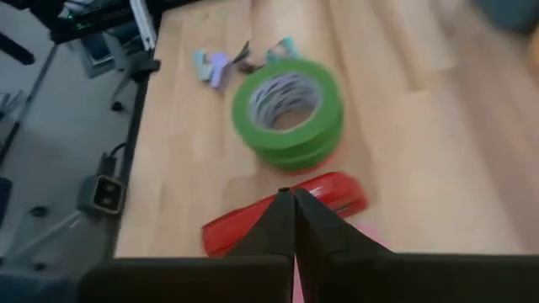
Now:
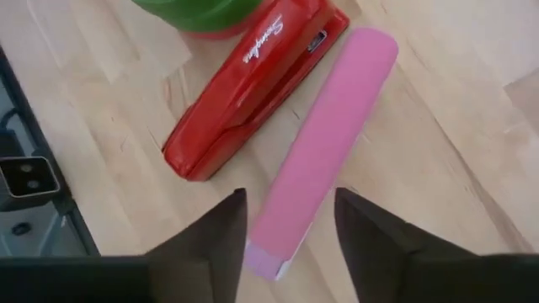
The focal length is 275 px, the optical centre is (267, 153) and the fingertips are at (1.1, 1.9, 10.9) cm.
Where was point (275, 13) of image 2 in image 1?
[319, 183]
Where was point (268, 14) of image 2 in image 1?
[314, 181]
